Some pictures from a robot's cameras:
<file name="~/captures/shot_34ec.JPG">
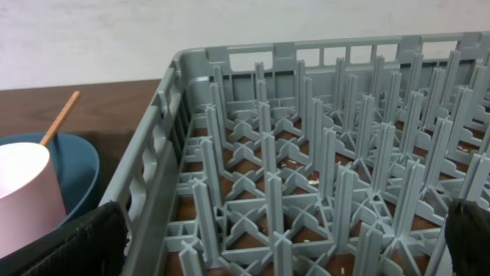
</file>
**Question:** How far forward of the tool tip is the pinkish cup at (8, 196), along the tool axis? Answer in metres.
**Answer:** Approx. 0.10 metres

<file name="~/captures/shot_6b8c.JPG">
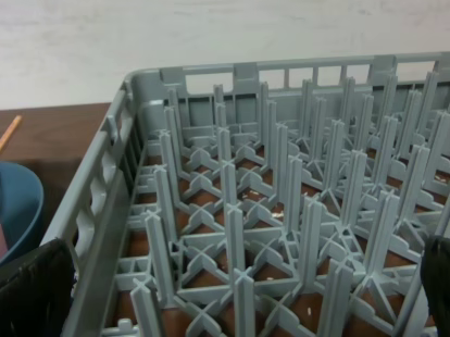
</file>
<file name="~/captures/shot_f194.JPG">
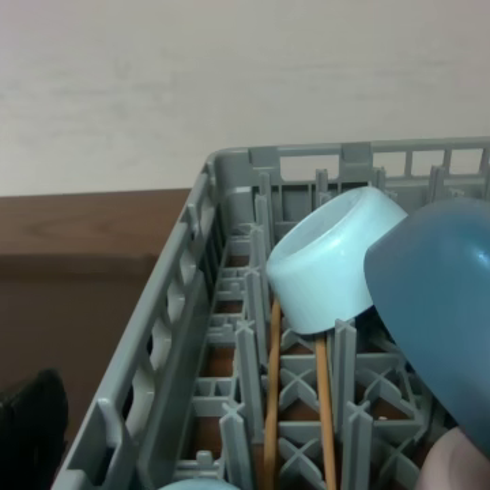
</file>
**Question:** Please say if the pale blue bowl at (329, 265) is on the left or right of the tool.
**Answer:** Right

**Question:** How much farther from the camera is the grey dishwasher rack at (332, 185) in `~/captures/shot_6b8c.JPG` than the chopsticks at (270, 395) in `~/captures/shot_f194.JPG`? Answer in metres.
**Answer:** 0.08 metres

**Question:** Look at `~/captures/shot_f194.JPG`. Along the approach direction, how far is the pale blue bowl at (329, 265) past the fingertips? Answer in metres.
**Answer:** Approx. 0.16 metres

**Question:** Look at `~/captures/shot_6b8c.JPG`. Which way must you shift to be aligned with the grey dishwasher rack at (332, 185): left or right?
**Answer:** Right

